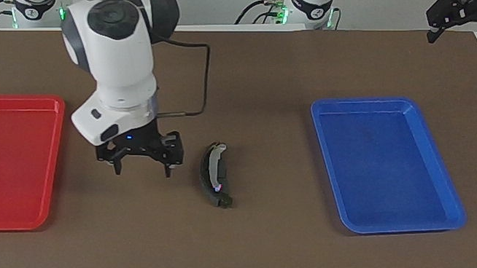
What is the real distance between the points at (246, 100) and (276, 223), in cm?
32.1
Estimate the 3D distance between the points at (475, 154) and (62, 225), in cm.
94.1
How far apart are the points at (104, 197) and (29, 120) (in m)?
0.28
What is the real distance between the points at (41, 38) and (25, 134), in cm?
31.1
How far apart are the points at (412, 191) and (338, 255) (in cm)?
23.7
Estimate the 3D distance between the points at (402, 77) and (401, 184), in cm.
32.3
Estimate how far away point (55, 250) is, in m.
0.88
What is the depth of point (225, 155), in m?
1.01
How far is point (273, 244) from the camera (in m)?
0.90
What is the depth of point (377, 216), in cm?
93.6
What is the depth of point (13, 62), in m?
1.17
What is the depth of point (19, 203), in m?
0.94
